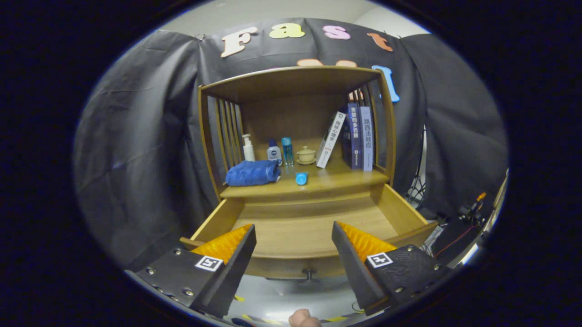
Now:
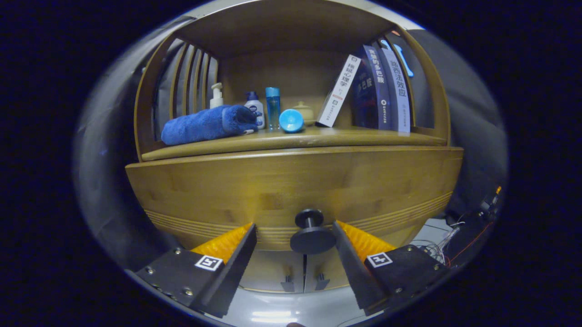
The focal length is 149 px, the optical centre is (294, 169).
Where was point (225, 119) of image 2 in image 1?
[268, 175]
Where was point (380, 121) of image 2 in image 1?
[353, 164]
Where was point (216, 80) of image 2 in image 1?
[241, 122]
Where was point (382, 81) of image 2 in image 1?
[356, 136]
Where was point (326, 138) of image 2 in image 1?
[315, 190]
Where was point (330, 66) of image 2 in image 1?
[325, 111]
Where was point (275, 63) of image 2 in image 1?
[285, 112]
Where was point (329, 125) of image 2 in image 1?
[323, 167]
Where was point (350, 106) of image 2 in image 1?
[340, 144]
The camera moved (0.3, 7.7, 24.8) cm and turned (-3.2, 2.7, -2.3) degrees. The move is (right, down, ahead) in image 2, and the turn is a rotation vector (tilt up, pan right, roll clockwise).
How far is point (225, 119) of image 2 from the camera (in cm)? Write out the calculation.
Same point in image 1: (268, 175)
Lens distortion: too large to triangulate
Depth ≈ 19.6 cm
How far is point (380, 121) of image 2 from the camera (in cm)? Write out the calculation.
Same point in image 1: (353, 164)
Lens distortion: too large to triangulate
Depth ≈ 27.4 cm
